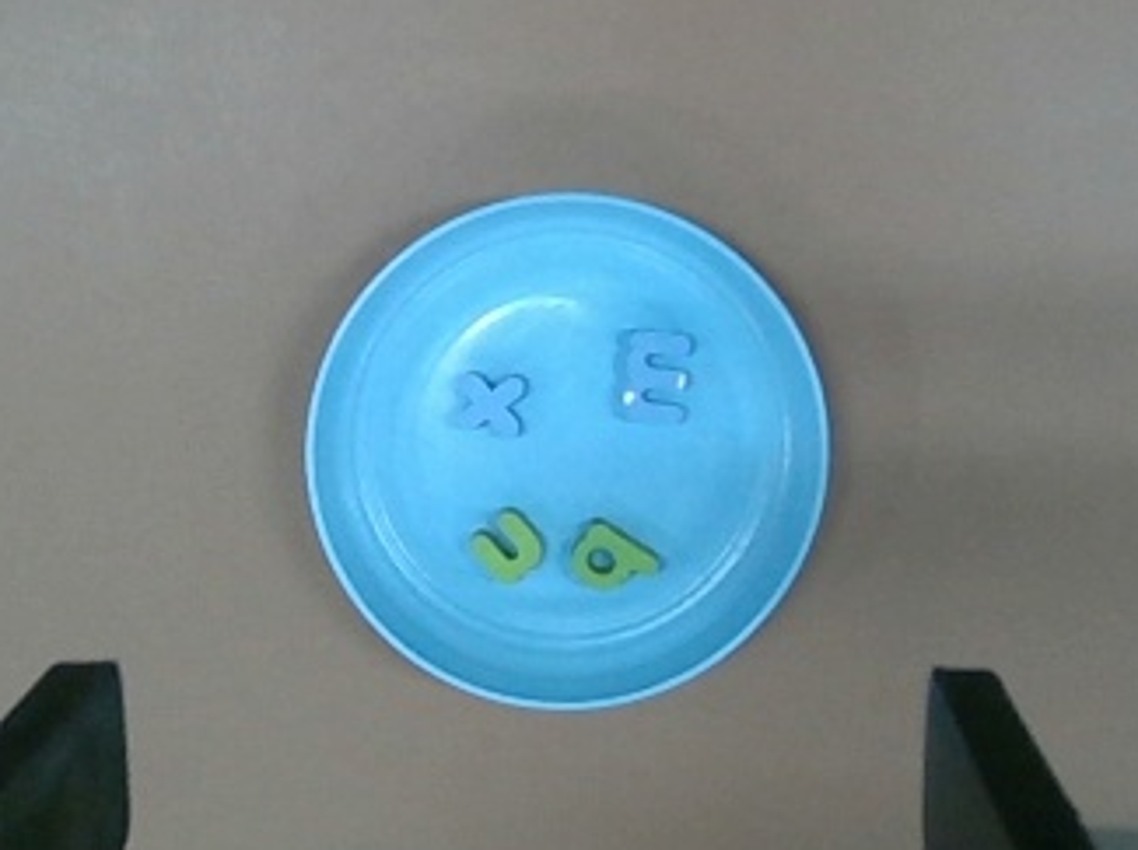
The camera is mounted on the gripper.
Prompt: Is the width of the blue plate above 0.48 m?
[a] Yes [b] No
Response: b

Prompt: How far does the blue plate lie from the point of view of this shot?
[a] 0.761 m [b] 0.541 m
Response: b

